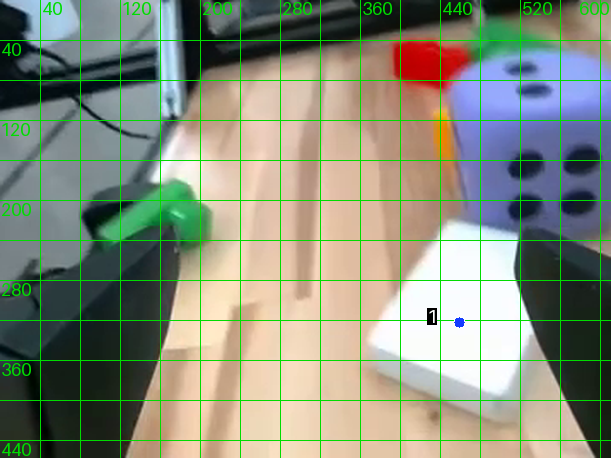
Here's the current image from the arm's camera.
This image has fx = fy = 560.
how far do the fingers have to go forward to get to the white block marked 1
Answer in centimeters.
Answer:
~10.4 centimeters
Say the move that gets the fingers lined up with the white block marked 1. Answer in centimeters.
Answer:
Right: 5.8 centimeters, then down: 9.7 centimeters
